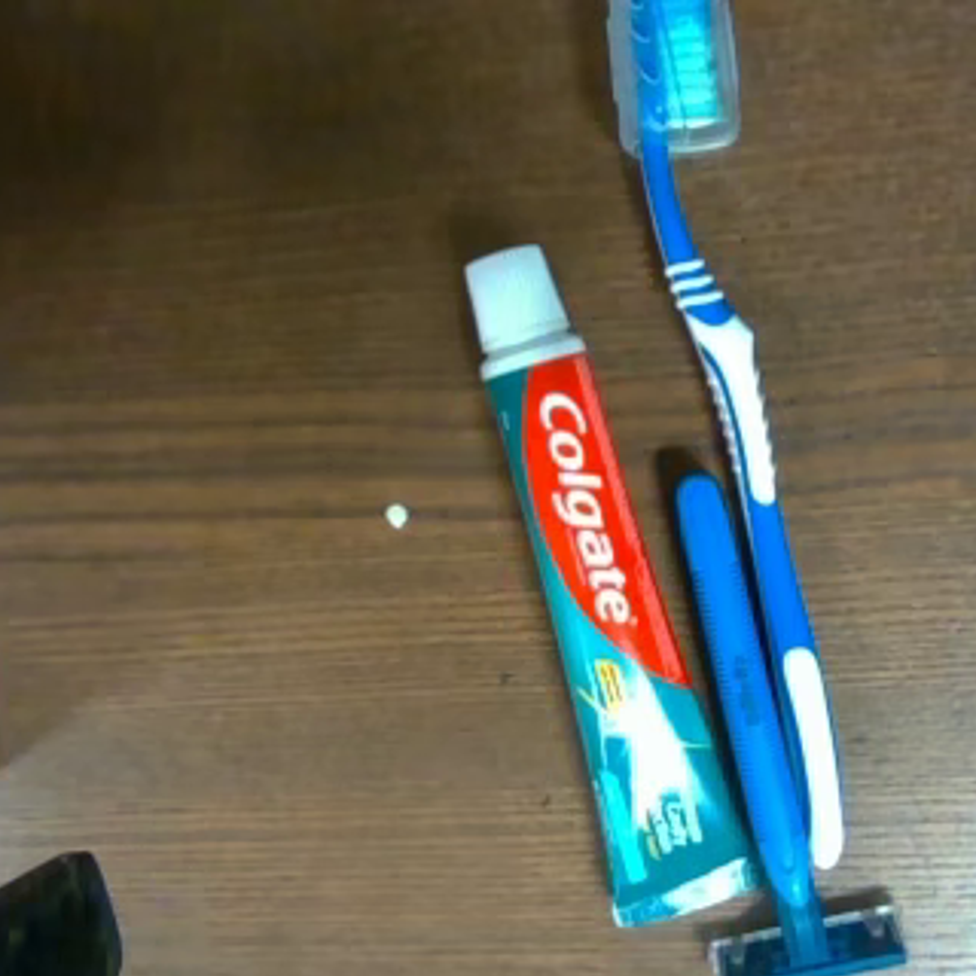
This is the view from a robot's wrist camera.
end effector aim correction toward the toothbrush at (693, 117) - 2.0 cm right / 6.7 cm up.
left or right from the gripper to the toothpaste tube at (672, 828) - Right.
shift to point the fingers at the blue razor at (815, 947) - 5.0 cm right / 9.7 cm down.
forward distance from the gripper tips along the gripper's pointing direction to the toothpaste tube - 9.4 cm.
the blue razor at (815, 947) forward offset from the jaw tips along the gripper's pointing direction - 8.8 cm.
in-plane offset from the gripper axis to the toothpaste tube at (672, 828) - 1.8 cm right / 7.0 cm down.
